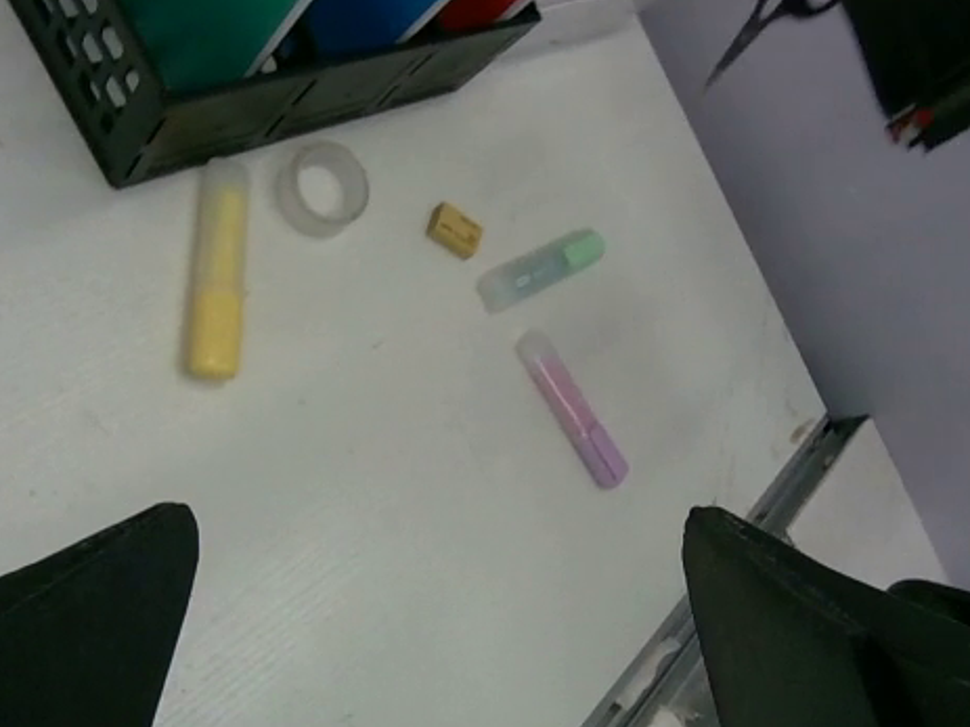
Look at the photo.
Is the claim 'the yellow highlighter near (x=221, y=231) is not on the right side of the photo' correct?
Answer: Yes
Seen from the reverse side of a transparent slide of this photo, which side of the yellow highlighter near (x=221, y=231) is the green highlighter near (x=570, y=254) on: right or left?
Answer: Left
